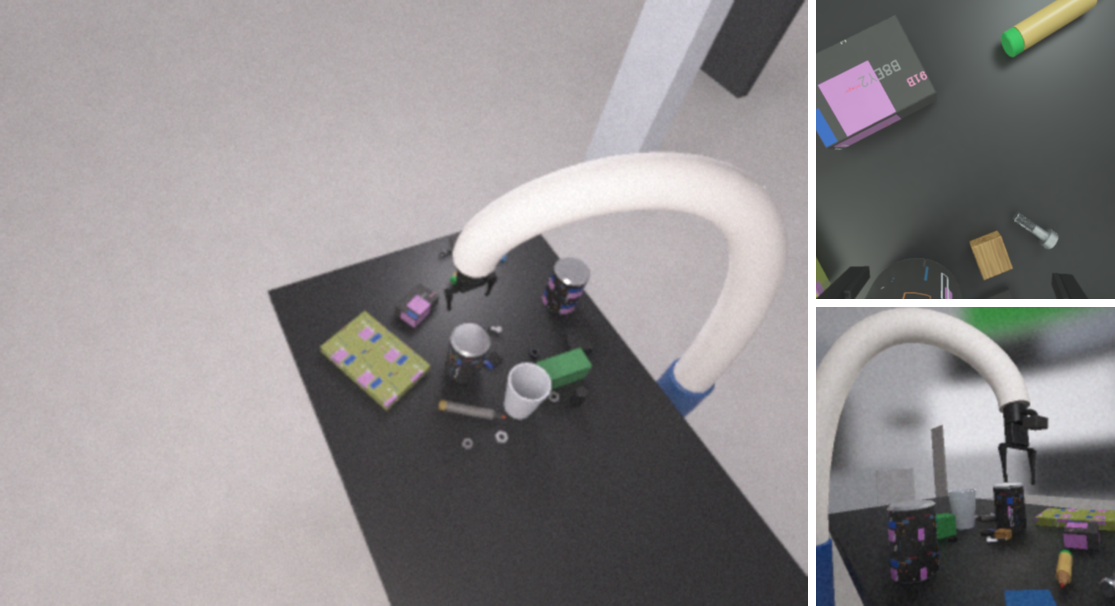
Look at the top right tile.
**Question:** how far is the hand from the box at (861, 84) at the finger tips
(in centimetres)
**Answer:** The straight-line distance between the gripper tips and the box at (861, 84) is 13.9 cm.

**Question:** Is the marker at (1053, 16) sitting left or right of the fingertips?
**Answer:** For alignment with the marker at (1053, 16), the direction of travel is right.

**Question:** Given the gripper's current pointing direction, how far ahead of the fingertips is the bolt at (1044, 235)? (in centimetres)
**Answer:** The along-axis distance from the fingertips to the bolt at (1044, 235) works out to 11.1 cm.

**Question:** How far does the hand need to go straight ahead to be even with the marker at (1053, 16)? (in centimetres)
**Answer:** The forward offset of the marker at (1053, 16) from the gripper's fingertips along the gripper's axis is 12.8 cm.

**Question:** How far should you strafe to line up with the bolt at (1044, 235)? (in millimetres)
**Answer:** With respect to the gripper tips, the lateral displacement of the bolt at (1044, 235) is 56 mm right.

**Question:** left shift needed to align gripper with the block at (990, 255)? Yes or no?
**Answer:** no

